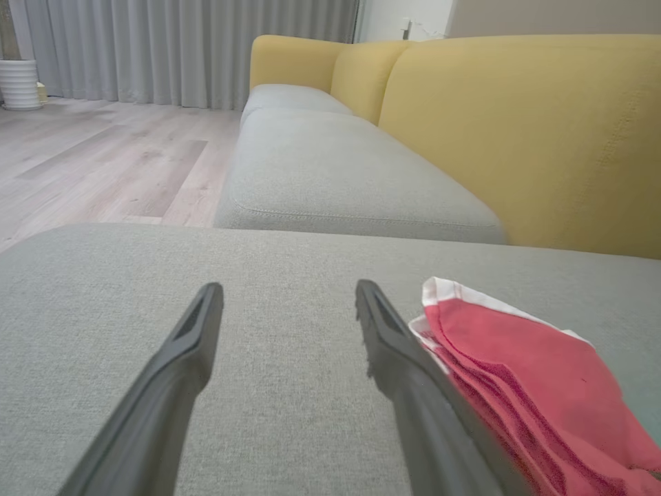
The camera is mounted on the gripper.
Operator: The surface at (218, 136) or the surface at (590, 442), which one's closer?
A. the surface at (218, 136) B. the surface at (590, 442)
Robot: B. the surface at (590, 442)
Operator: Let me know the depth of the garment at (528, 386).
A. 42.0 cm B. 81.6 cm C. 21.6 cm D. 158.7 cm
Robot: C. 21.6 cm
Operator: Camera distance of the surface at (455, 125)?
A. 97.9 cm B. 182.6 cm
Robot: A. 97.9 cm
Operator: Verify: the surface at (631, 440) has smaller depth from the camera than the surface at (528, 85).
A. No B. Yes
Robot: B. Yes
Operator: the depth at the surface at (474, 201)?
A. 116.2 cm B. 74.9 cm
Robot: B. 74.9 cm
